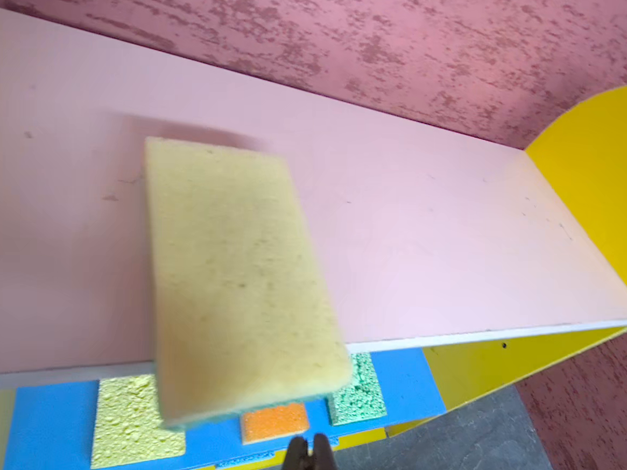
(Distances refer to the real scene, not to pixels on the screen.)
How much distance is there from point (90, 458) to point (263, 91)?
32.6 cm

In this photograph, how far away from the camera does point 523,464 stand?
0.680 m

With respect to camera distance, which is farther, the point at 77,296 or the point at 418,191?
the point at 418,191

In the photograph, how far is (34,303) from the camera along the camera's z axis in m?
0.126

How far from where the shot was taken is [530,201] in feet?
1.169

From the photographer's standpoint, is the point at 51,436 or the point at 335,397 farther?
the point at 335,397

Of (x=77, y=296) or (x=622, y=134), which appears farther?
(x=622, y=134)

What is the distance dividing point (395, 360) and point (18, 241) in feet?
1.554

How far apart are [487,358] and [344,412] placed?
191 millimetres

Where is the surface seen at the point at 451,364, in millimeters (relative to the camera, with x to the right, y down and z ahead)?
(190, 169, 500)

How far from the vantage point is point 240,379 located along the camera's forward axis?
0.120m

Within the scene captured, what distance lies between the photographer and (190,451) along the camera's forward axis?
13.53 inches

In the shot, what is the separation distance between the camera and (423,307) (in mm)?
206

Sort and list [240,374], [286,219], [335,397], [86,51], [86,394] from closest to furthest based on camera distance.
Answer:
1. [240,374]
2. [286,219]
3. [86,51]
4. [86,394]
5. [335,397]

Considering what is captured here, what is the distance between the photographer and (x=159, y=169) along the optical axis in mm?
157

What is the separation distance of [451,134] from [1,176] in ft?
1.148

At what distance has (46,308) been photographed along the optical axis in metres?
0.127

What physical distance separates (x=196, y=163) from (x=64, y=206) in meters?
0.057

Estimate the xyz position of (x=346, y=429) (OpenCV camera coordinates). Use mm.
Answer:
(39, 216, 423)

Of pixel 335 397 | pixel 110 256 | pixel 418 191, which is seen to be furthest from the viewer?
pixel 335 397

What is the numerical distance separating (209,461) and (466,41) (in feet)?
1.493

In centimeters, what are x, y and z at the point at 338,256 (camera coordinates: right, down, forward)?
(1.4, 1.2, 20.2)

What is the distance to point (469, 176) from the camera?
1.086 ft
